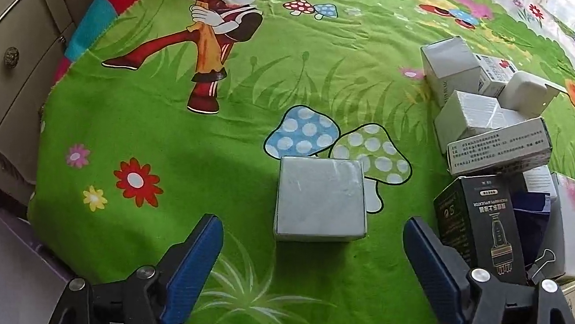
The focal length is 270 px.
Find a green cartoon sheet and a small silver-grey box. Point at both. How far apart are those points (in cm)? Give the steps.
Green cartoon sheet: pixel (240, 27), depth: about 25.6 cm
Small silver-grey box: pixel (320, 204), depth: about 12.7 cm
Offset in the image plane: about 16.8 cm
Depth offset = 25.6 - 12.7 = 12.9 cm
Total distance = sqrt(offset in the image plane^2 + depth offset^2) = sqrt(16.8^2 + 12.9^2) = 21.2 cm
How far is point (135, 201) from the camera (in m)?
0.137
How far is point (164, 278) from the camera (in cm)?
6.7
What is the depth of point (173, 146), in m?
0.168
